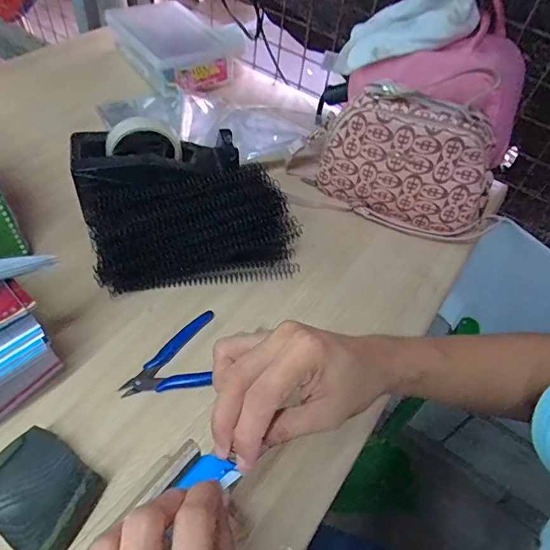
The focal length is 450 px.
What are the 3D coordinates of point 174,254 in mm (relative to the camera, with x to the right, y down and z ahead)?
(-119, -24, 532)

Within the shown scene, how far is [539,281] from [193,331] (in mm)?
670

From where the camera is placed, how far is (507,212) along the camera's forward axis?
2.742 feet

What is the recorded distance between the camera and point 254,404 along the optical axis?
9.74 inches

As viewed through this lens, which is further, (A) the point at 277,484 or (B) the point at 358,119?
(B) the point at 358,119

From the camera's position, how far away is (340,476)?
0.414 metres

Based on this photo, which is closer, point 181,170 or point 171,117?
point 181,170

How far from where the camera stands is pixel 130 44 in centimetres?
80.6

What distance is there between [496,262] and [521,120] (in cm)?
26.6

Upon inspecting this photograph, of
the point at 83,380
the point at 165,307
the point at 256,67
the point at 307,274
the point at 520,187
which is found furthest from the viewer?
the point at 256,67

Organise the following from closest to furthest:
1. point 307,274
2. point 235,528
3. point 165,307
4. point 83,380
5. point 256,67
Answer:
point 235,528
point 83,380
point 165,307
point 307,274
point 256,67

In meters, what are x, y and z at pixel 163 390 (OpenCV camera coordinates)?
(-0.110, 0.114, 0.443)

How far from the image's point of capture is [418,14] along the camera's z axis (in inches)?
24.74

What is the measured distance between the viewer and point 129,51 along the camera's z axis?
83.5cm

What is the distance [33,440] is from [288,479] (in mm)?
222

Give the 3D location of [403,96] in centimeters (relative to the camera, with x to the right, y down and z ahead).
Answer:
(16.7, -23.2, 58.4)

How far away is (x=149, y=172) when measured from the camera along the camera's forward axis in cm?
54.4

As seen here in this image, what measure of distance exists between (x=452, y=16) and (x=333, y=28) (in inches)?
9.91

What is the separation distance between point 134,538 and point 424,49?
65.8 centimetres

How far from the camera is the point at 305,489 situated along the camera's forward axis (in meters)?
0.406

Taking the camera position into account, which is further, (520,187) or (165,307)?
(520,187)

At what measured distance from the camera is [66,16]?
3.690 feet

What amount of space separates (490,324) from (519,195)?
0.878 ft
